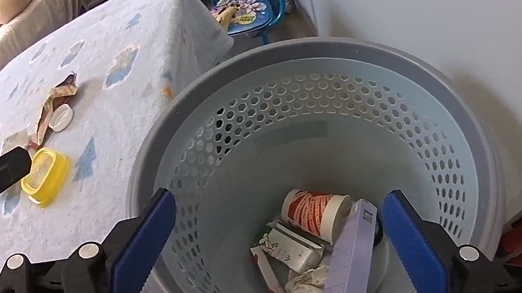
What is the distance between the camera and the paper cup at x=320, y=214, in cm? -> 34.7 cm
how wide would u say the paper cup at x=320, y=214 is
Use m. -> 0.055 m
